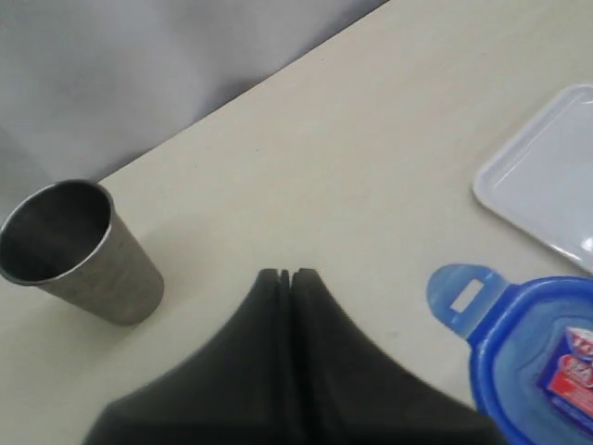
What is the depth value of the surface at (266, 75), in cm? Estimated at 58.4 cm.
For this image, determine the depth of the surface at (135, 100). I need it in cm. About 49.6 cm.
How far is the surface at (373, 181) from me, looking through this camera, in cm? Around 45.2 cm.
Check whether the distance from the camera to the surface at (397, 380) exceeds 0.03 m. Yep
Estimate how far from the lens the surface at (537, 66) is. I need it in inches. 19.6 in, roughly.
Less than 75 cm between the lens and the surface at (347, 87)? Yep
